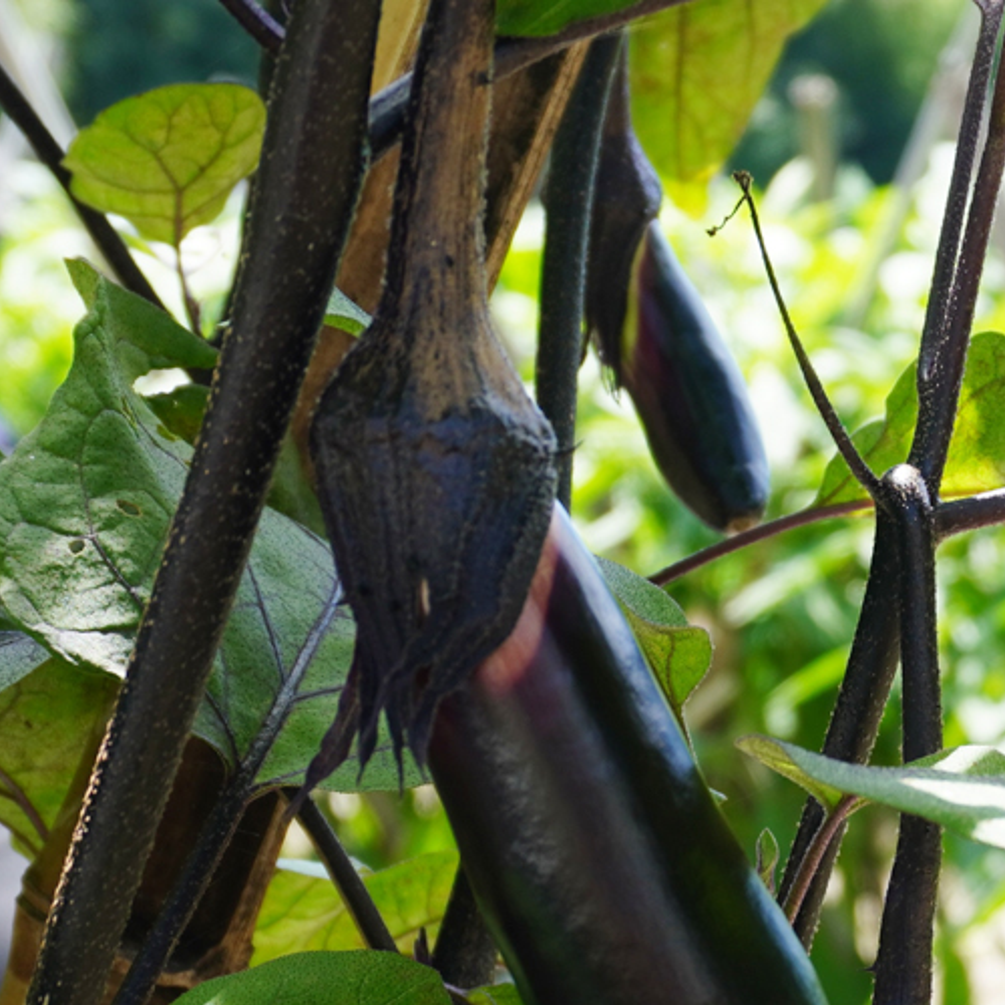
In the real world, how wide is the plant stem @ (569, 248)? Tell me briefly.

I'd say 9 mm.

Depth to the large green leaf @ (121, 521), please. Tell me briefly.

It's roughly 594 mm from the lens.

Say how far the plant stem @ (569, 248) is from the large green leaf @ (121, 521). Tell me briefly.

About 116 mm.

What's the actual width across the small eggplant @ (668, 340)? Tell me briefly.

Approximately 29 mm.

Tell me which of the plant stem @ (569, 248) and the small eggplant @ (668, 340) is more distant from the lens. Tell me briefly.

Probably the small eggplant.

